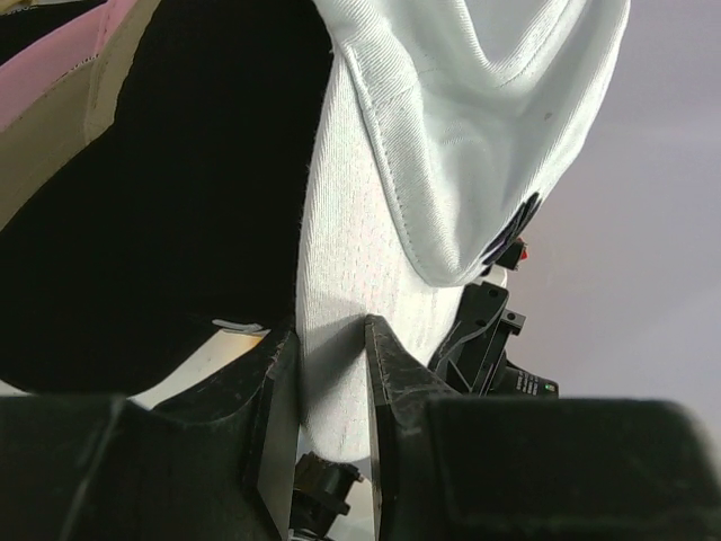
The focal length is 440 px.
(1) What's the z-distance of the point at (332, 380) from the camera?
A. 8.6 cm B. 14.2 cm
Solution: B
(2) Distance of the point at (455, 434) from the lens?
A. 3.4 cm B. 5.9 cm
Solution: A
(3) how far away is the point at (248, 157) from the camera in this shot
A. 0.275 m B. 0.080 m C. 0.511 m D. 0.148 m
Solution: D
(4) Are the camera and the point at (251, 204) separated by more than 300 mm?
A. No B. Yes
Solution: A
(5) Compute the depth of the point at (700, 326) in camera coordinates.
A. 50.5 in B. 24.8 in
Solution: B
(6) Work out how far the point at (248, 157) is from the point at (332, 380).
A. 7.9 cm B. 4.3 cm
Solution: A
